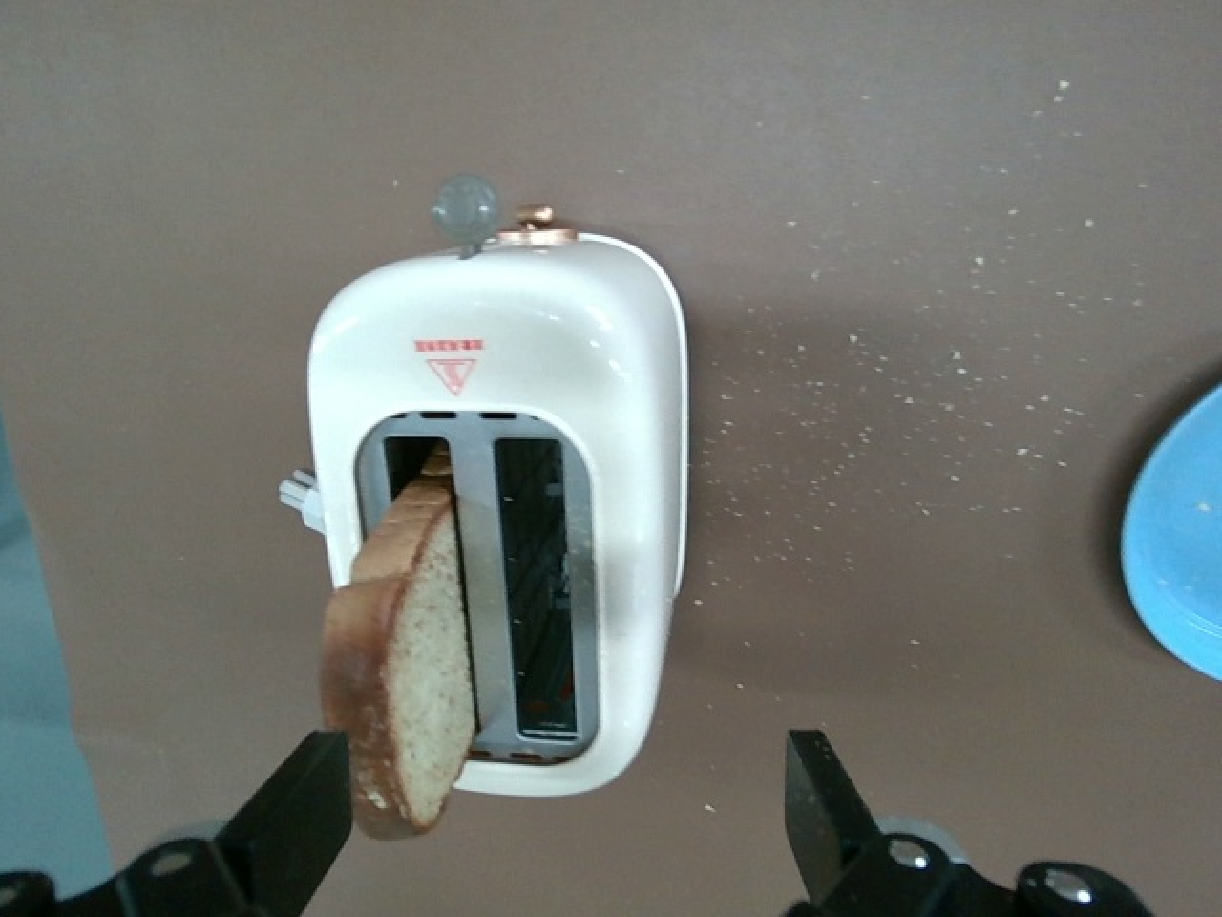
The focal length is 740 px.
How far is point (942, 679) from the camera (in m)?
0.446
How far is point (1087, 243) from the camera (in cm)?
35.8
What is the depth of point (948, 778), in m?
0.468
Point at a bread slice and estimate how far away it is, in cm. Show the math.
Location: (396, 660)
Opposite edges: (380, 525), (412, 833)
Size in pixels = √((412 - 380)² + (833 - 525)²) = 310 px
Physical size ≈ 10.0 cm
Distance from the camera = focal length × physical size / size in pixels = 740 × 10.0 / 310 = 23.9 cm
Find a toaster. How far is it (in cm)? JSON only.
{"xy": [524, 348], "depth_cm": 24.6}
